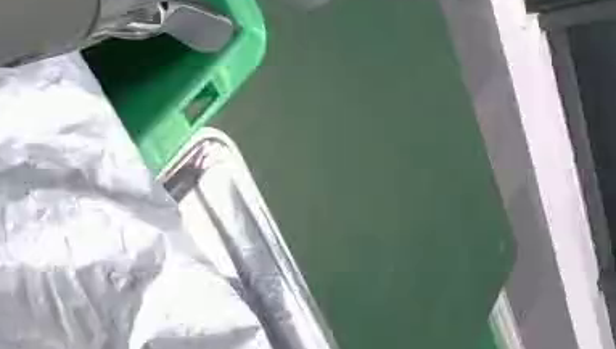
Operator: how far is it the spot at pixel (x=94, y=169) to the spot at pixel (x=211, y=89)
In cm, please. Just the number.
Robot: 10.8
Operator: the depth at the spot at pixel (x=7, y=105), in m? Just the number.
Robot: 0.148
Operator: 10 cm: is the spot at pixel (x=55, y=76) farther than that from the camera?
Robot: Yes
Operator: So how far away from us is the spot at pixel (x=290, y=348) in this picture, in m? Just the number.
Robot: 0.341
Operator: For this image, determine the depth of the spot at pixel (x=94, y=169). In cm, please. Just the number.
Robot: 16.0
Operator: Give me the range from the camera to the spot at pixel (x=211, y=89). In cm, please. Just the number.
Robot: 26.3
